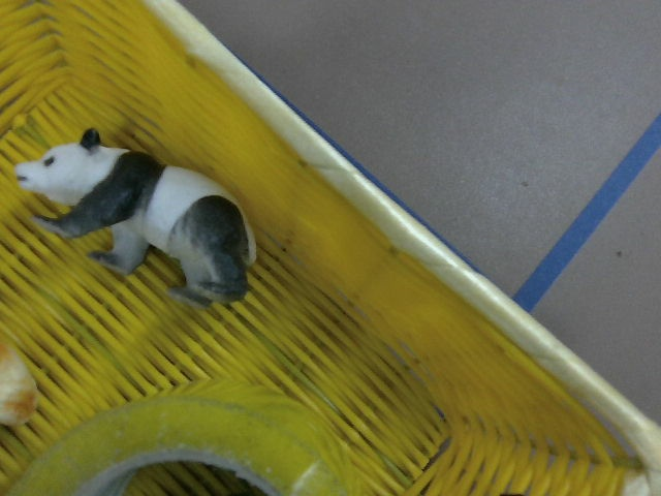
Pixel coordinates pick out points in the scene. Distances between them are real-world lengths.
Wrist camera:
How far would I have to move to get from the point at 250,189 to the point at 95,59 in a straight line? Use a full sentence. The vector from the point at 250,189 to the point at 95,59 has a length of 0.078 metres.
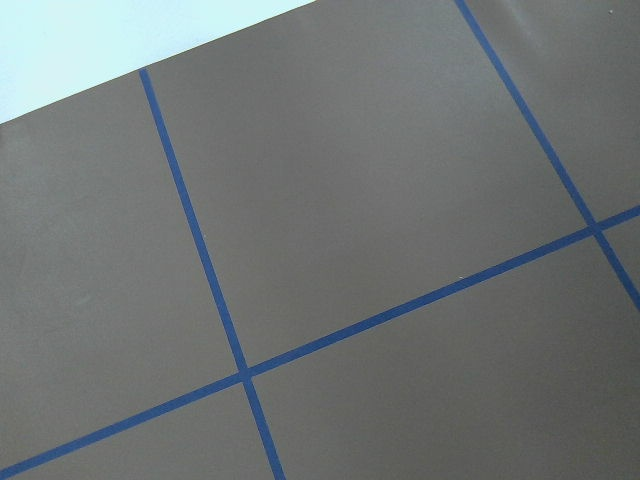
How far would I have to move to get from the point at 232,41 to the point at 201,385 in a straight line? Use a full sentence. The vector from the point at 232,41 to the point at 201,385 has a length of 0.420 metres.
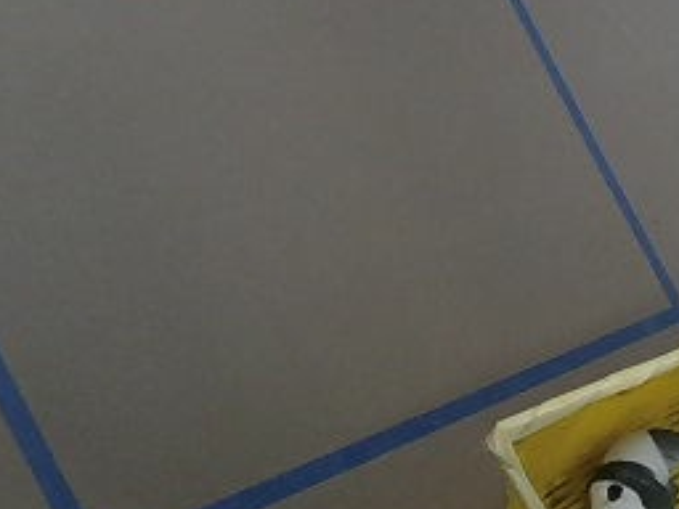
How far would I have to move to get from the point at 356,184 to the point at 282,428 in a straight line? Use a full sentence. The vector from the point at 356,184 to the point at 282,428 has a length of 0.144 metres.
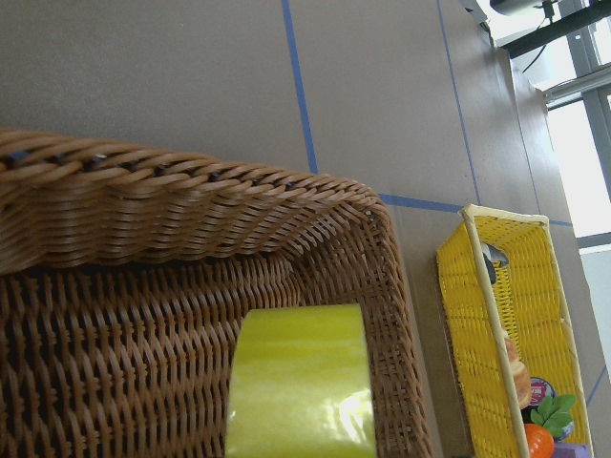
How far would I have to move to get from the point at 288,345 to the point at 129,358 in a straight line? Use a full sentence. The vector from the point at 288,345 to the point at 129,358 has a length of 0.086 metres.
